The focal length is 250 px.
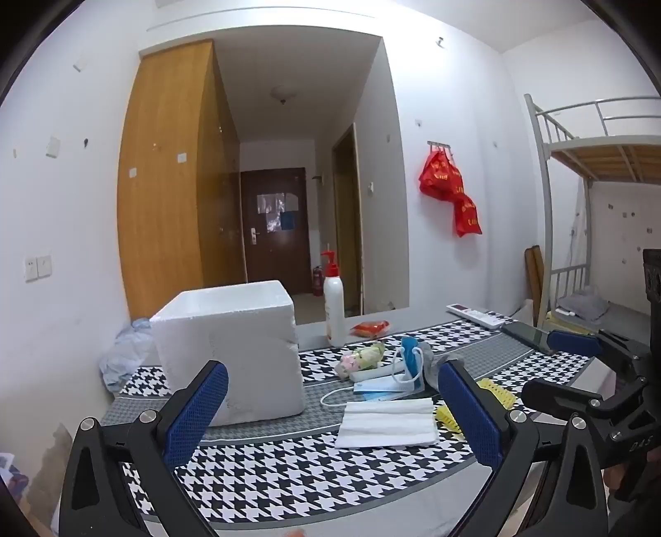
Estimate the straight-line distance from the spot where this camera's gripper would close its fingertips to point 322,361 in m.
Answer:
0.36

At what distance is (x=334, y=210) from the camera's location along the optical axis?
302.3 cm

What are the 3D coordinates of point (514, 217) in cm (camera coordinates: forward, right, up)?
(174.8, 158.2, 60.7)

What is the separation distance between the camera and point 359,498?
18.1 centimetres

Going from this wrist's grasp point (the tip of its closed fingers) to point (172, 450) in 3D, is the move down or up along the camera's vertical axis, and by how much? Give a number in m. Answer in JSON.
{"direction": "down", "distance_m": 0.017}

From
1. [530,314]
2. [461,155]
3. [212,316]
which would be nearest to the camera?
[212,316]

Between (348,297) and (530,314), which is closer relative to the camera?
(530,314)

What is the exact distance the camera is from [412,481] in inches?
7.60

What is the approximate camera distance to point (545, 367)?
12.98 inches

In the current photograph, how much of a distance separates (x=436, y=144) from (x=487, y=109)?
2.793 ft

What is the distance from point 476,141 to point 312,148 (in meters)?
2.85

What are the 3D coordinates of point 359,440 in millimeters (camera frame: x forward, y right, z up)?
(258, 31, -178)

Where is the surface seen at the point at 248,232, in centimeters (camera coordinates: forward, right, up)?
(372.7, -130.8, 85.3)

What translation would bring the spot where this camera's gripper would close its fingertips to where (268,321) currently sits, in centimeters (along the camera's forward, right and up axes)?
(15.0, -7.2, -0.4)

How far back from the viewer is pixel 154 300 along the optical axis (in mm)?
1303

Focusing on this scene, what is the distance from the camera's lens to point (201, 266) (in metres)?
1.35

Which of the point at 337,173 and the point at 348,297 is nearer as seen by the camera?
the point at 337,173

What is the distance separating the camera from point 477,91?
144.1 cm

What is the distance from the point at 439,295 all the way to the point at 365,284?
0.81m

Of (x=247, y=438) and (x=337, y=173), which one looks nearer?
(x=247, y=438)

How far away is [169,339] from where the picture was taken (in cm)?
24.6

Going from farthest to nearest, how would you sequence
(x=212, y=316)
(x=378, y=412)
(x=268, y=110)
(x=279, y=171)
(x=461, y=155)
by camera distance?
(x=279, y=171)
(x=268, y=110)
(x=461, y=155)
(x=378, y=412)
(x=212, y=316)

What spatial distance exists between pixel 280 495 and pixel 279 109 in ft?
11.01

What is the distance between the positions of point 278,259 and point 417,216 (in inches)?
109.81

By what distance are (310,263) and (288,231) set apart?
625mm

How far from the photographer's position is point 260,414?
0.30m

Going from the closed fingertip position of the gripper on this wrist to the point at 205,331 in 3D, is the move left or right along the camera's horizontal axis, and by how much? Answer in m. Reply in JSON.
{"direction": "left", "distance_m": 0.143}
